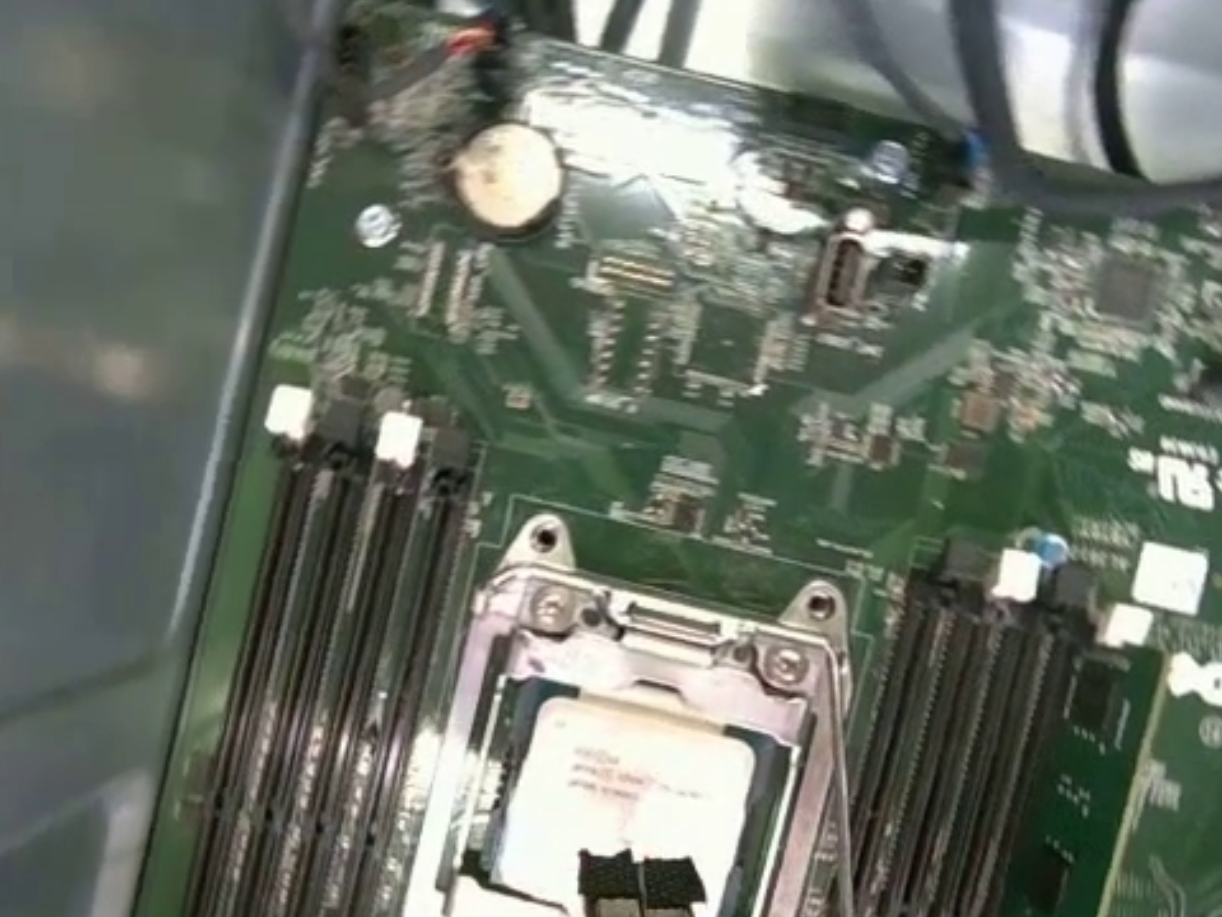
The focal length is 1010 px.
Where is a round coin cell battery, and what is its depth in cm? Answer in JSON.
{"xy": [507, 177], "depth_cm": 19.3}
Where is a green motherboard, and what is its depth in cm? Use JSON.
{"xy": [737, 350], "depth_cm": 20.0}
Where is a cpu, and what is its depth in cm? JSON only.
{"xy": [609, 770], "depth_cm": 19.4}
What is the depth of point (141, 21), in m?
0.134
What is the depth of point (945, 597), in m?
0.192
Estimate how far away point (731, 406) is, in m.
0.200
